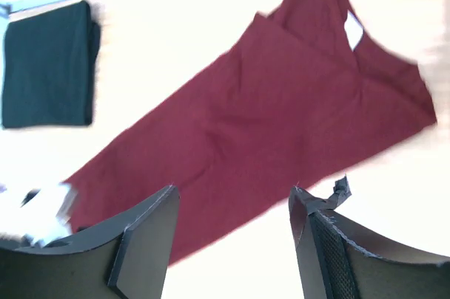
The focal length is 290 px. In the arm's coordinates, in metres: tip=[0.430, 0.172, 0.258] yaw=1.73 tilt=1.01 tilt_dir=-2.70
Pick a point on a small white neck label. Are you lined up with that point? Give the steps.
Small white neck label: pixel (354, 31)
Where the gripper would land if lowered vertically: (311, 186)
Error right in the picture: about 0.057 m
Error up in the picture: about 0.190 m
Picture right, in the arm's axes = (cos(yaw), sin(yaw)) = (cos(1.73), sin(1.73)) = (-0.159, 0.987)
Picture up, in the arm's axes = (-sin(yaw), cos(yaw)) = (-0.987, -0.159)
Move = error right * picture right + error up * picture up = 0.057 * (-0.159, 0.987) + 0.190 * (-0.987, -0.159) = (-0.197, 0.026) m
Target = tip + move = (0.430, 0.172) + (-0.197, 0.026) = (0.233, 0.198) m
Distance to move = sqrt((-0.197)^2 + 0.026^2) = 0.199 m
Lined up (within 0.02 m)? 0.199 >= 0.02, so no
